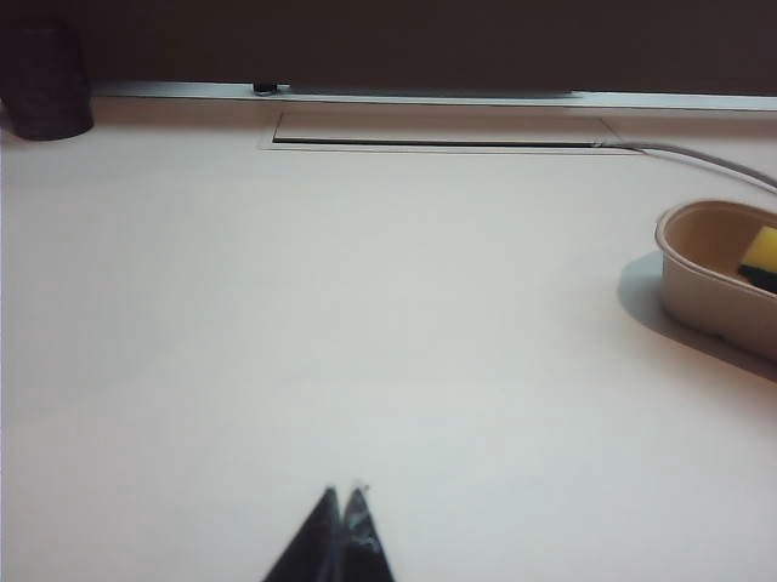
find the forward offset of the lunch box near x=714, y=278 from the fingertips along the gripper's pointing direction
204 millimeters
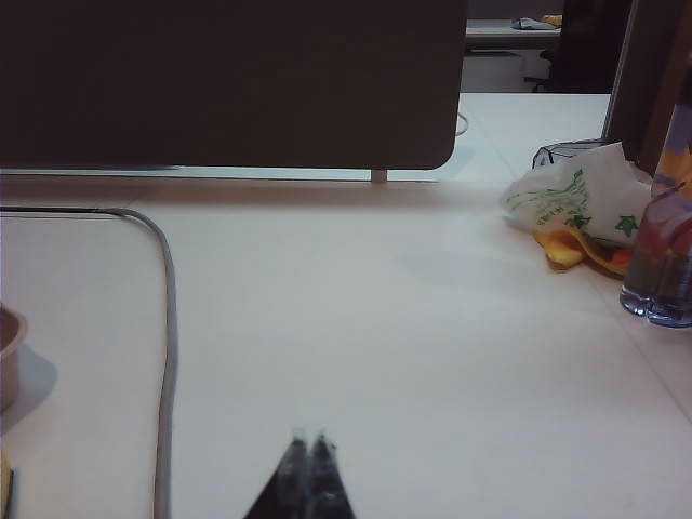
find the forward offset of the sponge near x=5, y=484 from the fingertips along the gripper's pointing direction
96 millimeters
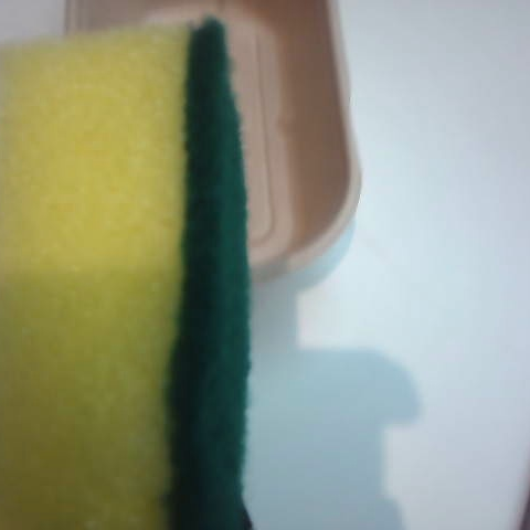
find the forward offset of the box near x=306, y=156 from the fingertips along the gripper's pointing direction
165 millimeters
